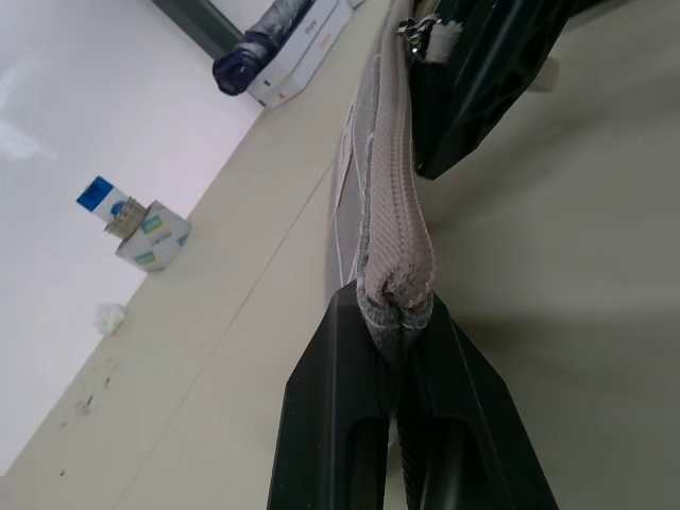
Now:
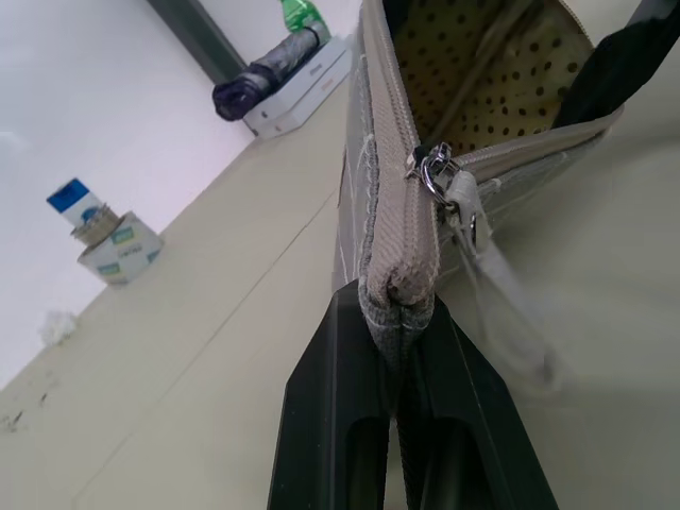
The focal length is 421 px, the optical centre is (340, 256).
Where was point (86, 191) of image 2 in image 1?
[111, 187]
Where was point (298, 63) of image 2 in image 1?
[292, 23]
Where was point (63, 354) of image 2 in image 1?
[118, 341]
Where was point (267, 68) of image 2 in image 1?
[262, 34]
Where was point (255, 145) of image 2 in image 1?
[264, 115]
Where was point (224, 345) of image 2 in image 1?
[253, 312]
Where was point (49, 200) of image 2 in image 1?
[79, 200]
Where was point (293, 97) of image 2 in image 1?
[292, 59]
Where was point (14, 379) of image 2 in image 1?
[81, 369]
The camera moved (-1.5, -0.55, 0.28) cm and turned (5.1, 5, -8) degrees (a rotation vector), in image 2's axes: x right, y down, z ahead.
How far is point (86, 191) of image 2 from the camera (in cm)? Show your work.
In image 1: (111, 187)
Lens distortion: small
Corrected for the turn = (111, 187) rotated by (-5.1, -5, 8) degrees = (75, 187)
Shift in x = 75 - 86 = -11 px
Pixels from centre = 75 - 340 = -265 px
Depth = (focal length × move right - pixels from centre × move ahead) / shift = (421 × (-1.5) - (-265) × 0.28) / (-11) = (-631.5 - (-74.2)) / (-11) = -557.3 / (-11) = 50.7 cm
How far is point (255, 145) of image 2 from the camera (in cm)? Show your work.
In image 1: (264, 115)
Lens distortion: small
Corrected for the turn = (264, 115) rotated by (-5.1, -5, 8) degrees = (246, 142)
Shift in x = 246 - 255 = -9 px, too small to triangulate
Estimated depth ≈ 65.4 cm
